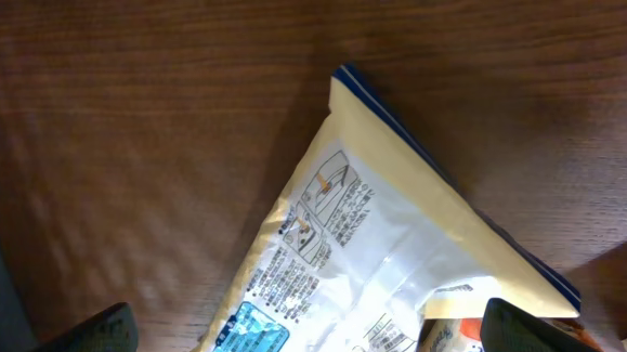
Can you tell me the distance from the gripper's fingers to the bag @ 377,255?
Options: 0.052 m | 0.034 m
0.052 m
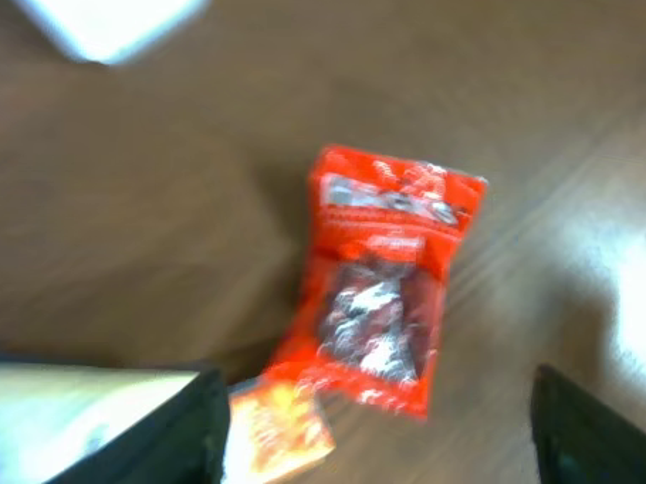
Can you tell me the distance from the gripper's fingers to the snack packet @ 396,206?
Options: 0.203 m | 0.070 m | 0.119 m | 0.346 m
0.203 m
